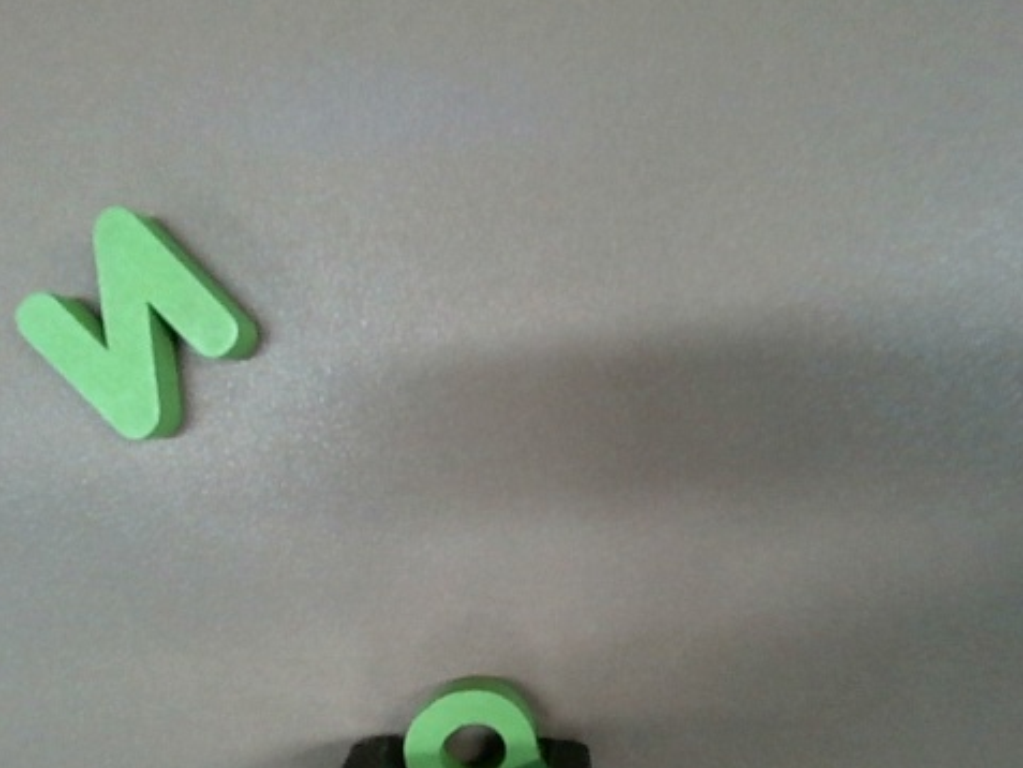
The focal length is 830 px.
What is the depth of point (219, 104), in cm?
14.4
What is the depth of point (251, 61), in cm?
14.3
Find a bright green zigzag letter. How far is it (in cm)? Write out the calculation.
Pixel: (119, 363)
Edges: (73, 387), (196, 264)
Size in pixels = √((196 − 73)² + (387 − 264)²) = 174 px
Physical size ≈ 3.1 cm
Depth = focal length × physical size ÷ size in pixels = 830 × 3.1 ÷ 174 = 14.8 cm
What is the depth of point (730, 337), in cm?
14.5
